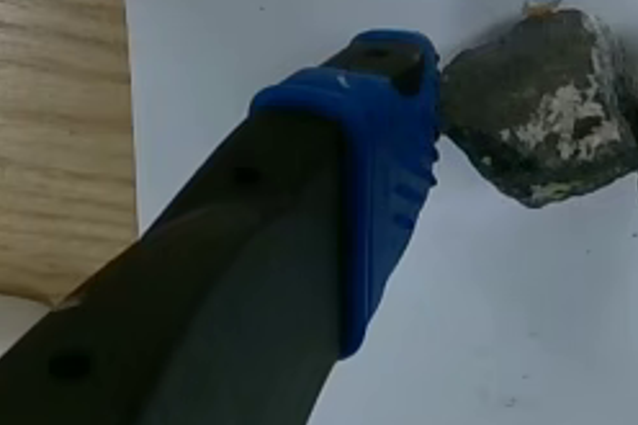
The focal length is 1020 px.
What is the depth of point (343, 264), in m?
0.114
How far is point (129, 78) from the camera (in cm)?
13.1
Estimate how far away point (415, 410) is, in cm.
15.2
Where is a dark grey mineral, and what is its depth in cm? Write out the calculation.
Position in the image: (541, 101)
Opposite edges: (466, 156), (624, 69)
Span in the image = √((624 - 466)² + (156 - 69)²) = 180 px
Physical span ≈ 2.4 cm
Depth = focal length × physical span / span in the image = 1020 × 2.4 / 180 = 13.6 cm
